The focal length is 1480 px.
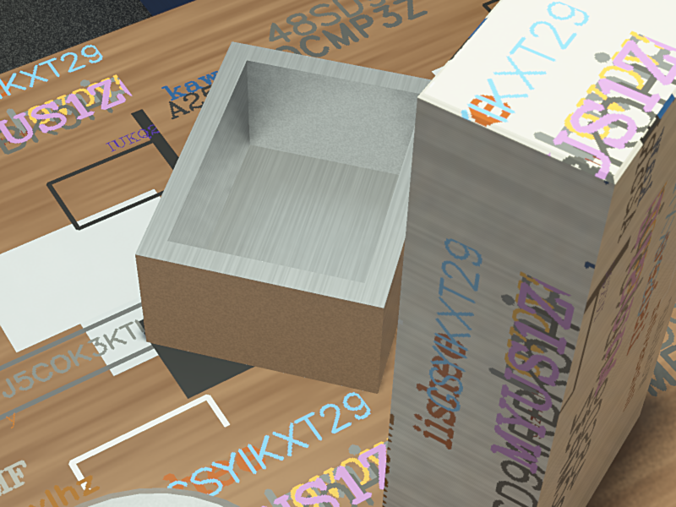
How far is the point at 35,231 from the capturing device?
0.467 metres

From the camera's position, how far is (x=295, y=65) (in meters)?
0.459

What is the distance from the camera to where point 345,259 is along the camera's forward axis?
1.502 feet

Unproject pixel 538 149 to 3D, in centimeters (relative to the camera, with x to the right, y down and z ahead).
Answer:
(3.4, -1.8, 25.0)

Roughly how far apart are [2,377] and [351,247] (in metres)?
0.113

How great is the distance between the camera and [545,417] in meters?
0.301

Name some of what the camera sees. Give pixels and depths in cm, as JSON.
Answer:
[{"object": "tray", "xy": [289, 202], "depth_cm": 47.3}]

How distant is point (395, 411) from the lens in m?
0.332

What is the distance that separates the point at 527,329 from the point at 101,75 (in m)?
0.268

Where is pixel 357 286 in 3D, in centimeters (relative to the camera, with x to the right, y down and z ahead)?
(0.5, 0.9, 40.3)

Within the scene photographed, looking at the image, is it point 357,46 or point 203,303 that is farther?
point 357,46

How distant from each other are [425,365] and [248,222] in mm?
164

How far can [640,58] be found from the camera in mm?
265

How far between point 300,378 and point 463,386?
0.128 m

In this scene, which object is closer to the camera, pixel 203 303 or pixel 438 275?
pixel 438 275

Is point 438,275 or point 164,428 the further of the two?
point 164,428

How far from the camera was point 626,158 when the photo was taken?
24.9cm

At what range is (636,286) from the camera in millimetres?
315
